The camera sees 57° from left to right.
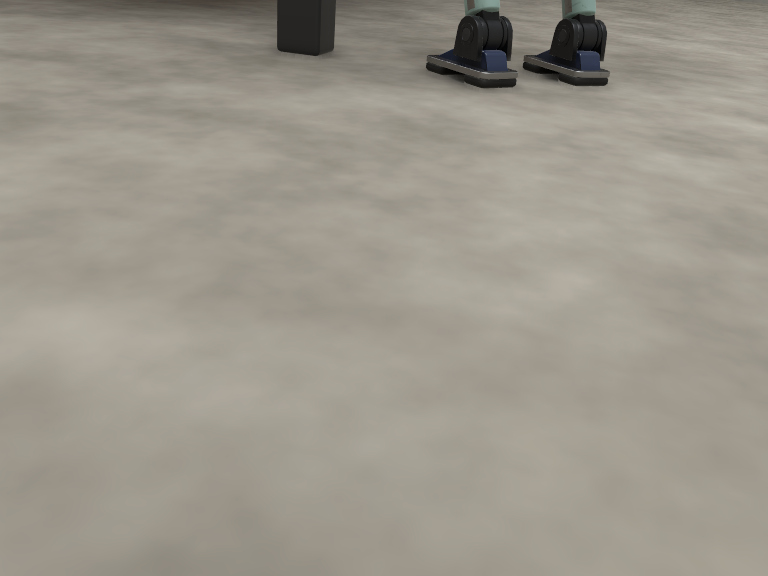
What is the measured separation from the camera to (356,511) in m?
0.256

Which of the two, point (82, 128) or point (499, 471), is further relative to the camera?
point (82, 128)

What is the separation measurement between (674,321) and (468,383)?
6.01 inches

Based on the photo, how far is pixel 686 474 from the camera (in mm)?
289

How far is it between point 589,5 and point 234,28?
0.723m

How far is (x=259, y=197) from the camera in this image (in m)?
0.548

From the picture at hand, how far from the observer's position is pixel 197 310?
381 millimetres

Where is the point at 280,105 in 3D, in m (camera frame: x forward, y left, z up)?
(0.843, 0.124, 0.219)

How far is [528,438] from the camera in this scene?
0.303 meters

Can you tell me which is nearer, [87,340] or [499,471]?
[499,471]

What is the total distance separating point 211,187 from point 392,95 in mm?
454

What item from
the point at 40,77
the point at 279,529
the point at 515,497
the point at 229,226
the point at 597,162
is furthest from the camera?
the point at 40,77

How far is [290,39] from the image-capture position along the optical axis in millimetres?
1197

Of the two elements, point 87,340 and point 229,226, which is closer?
point 87,340

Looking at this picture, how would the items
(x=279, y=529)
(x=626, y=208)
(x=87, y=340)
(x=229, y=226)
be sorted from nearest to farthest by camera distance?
(x=279, y=529)
(x=87, y=340)
(x=229, y=226)
(x=626, y=208)

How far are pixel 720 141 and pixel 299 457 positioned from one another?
0.763 metres

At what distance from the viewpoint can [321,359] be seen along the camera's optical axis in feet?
1.136

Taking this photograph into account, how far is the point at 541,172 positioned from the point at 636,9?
2.802 meters

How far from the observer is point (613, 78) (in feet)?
4.056

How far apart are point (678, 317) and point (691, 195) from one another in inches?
10.56

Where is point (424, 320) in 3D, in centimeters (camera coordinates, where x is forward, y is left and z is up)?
(39.0, -2.3, -1.8)

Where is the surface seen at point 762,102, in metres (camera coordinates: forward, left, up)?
(1.129, -0.609, 0.299)

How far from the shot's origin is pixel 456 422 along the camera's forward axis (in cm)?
30.9
